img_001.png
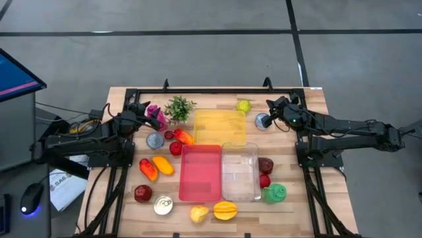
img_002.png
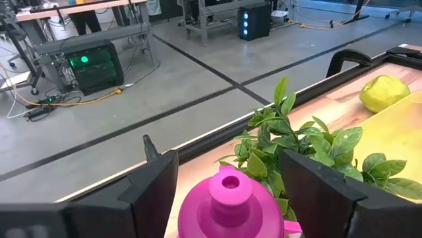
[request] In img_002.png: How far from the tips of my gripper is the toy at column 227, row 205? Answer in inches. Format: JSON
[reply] {"answer_in": 1.4}
